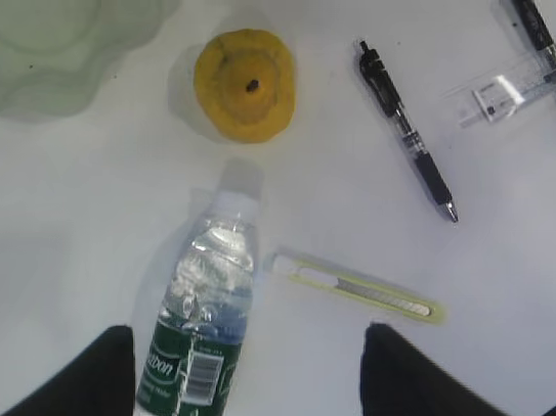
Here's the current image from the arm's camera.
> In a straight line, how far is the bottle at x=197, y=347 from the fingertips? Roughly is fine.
around 21 cm
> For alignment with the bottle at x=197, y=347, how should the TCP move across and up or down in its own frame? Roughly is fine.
left 3 cm, down 11 cm
